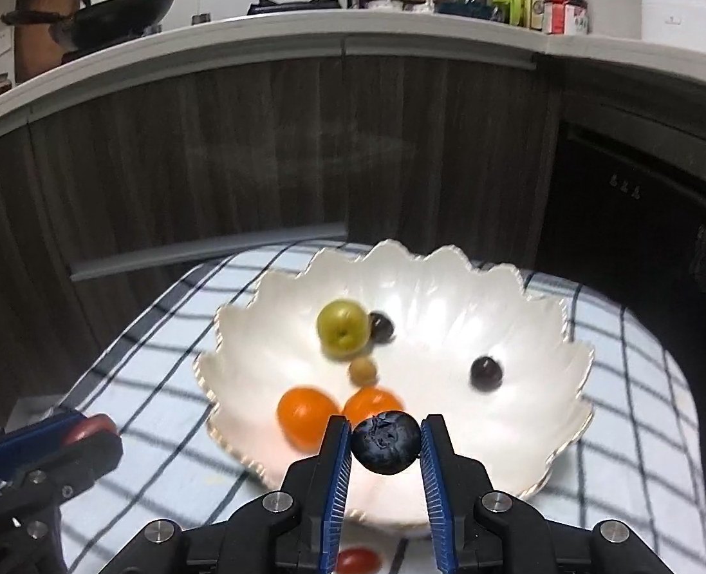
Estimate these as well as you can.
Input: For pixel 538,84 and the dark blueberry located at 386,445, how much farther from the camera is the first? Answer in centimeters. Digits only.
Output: 52.6
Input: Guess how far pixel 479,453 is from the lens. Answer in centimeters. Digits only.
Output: 25.2
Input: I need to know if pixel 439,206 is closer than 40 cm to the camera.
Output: no
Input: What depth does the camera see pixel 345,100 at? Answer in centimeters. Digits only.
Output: 62.0
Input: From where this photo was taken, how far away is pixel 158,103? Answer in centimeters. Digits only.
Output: 56.0
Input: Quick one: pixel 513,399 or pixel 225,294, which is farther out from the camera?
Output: pixel 225,294
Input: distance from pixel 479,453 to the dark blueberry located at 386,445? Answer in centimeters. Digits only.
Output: 17.9
